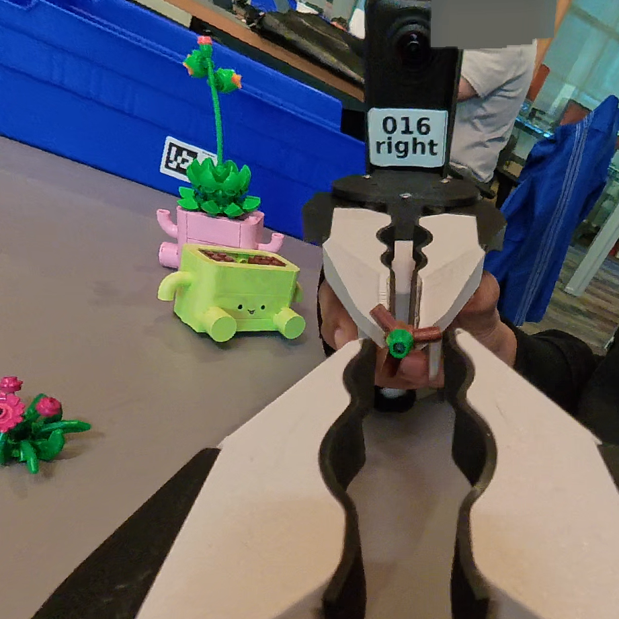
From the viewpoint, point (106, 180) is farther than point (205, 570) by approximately 42.0 centimeters.
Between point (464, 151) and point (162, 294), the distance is 169.9 centimeters.
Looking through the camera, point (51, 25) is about 44.8 centimeters away.
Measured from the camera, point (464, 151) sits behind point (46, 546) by 163.9 centimeters.
